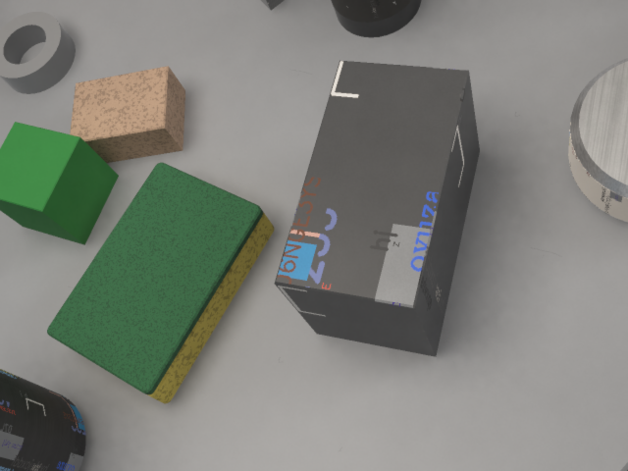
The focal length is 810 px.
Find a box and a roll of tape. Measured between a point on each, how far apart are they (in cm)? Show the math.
Box: at (384, 206), depth ≈ 35.8 cm
Roll of tape: at (45, 63), depth ≈ 52.9 cm
Offset in the image plane ≈ 23.0 cm
Depth offset = 52.9 - 35.8 = 17.1 cm
Straight-line distance = √(offset in the image plane² + depth offset²) = √(23.0² + 17.1²) = 28.7 cm
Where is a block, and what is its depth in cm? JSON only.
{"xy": [53, 182], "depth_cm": 45.0}
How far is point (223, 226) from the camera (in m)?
0.435
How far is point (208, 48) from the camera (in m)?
0.524
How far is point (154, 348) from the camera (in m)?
0.415
